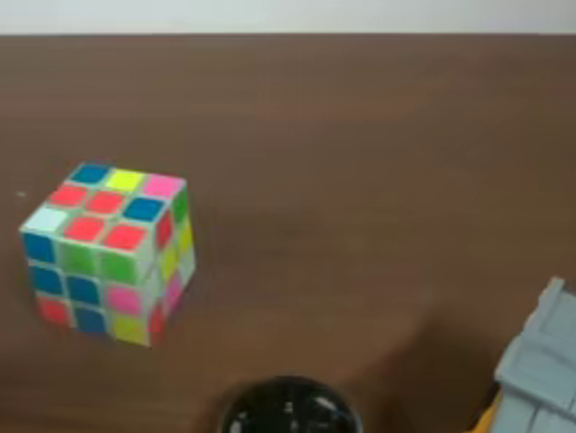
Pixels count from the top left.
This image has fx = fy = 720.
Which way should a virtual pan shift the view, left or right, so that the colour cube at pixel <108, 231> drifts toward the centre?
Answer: Left.
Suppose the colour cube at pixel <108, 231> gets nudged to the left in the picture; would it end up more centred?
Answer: No.
